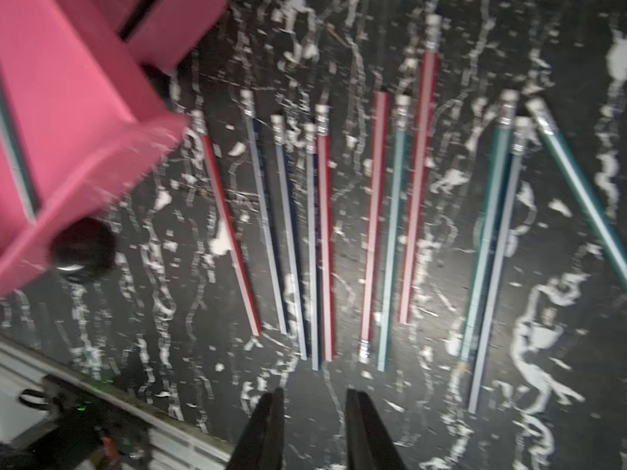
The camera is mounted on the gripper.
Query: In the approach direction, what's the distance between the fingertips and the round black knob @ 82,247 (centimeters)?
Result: ~7.6 cm
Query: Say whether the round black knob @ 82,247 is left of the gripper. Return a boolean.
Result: True
